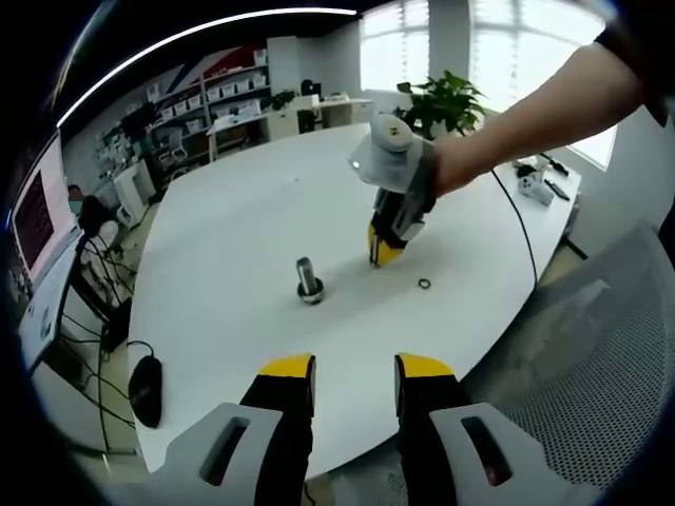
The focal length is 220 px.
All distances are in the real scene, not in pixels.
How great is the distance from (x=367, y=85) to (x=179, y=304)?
4.205 metres

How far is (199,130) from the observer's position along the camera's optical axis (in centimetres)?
321.2

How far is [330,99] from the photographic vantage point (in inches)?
110.29

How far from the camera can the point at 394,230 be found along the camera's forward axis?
0.278 metres

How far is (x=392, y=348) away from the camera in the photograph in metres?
0.248

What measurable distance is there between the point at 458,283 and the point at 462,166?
17.8 centimetres

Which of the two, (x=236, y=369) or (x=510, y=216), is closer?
(x=236, y=369)

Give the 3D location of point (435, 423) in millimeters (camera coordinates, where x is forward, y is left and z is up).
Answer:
(54, -27, -53)

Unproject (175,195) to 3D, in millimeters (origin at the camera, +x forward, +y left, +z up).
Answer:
(635, 680, 238)

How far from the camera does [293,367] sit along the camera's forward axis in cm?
8.8

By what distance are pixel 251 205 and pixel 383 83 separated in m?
3.625

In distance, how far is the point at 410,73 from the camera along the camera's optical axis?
230.6 centimetres

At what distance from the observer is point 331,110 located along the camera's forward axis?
3.110 meters

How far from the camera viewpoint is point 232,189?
23.06 inches

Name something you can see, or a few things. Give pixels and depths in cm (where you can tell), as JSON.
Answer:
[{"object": "white table", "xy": [232, 232], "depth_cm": 42.5}, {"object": "stud", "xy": [307, 277], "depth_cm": 26.9}, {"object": "computer mouse", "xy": [147, 393]}]

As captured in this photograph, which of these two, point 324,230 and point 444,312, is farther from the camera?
point 324,230

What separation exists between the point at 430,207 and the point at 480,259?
0.176 meters
